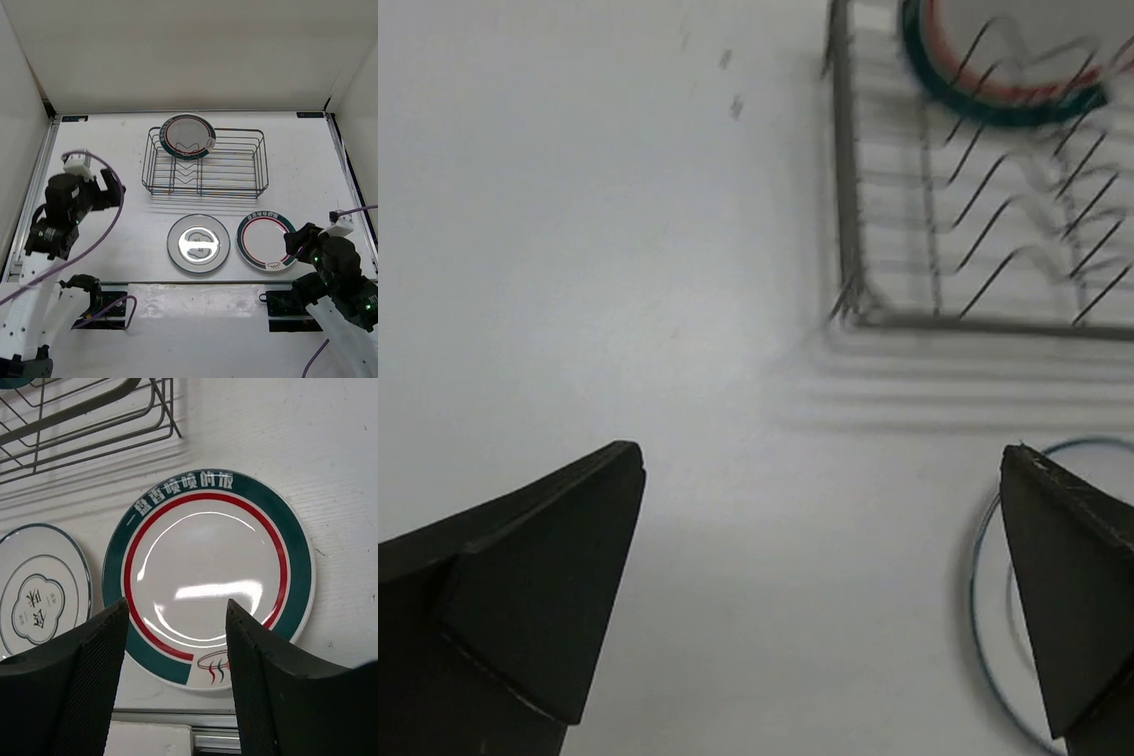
The along-axis distance from the fingertips to the rack at (871, 305) works out to 0.22 meters.
Relative to the gripper, the rack at (871, 305) is on the right.
